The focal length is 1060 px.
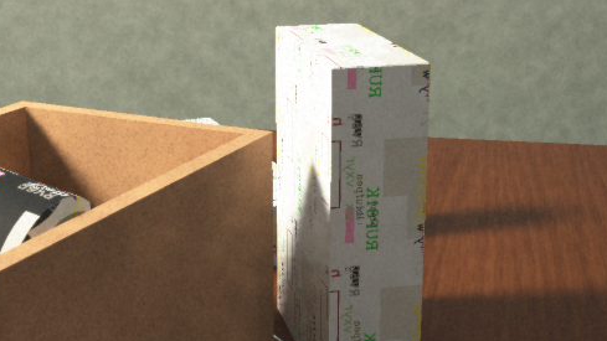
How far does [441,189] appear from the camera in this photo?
43.52 inches

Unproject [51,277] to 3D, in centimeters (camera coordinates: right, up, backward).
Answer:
(-11.5, -4.9, -47.7)

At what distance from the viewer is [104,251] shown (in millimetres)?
513

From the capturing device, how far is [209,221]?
1.983ft

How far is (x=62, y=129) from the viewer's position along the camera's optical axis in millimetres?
720

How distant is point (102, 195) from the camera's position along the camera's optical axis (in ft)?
2.364

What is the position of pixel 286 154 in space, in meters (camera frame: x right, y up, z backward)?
(-0.012, 0.011, -0.749)

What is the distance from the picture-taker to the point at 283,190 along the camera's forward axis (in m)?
0.765

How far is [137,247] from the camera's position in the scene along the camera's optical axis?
539 mm

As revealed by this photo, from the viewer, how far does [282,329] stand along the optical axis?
78.3 cm

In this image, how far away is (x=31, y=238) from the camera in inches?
19.40

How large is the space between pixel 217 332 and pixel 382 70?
0.184 meters

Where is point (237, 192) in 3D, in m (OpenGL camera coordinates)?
(-0.039, -0.013, -0.632)
